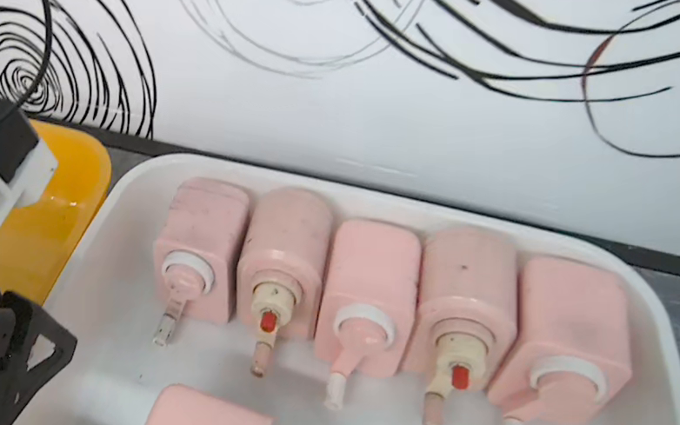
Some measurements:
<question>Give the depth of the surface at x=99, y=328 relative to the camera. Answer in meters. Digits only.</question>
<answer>0.385</answer>
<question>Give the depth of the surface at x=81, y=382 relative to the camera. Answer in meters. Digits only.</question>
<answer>0.365</answer>
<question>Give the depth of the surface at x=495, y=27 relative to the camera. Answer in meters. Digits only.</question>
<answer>0.464</answer>
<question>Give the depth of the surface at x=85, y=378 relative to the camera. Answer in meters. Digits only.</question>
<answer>0.370</answer>
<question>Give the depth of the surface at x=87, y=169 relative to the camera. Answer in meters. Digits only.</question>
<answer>0.441</answer>
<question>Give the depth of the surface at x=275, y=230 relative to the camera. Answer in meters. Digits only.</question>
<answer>0.376</answer>
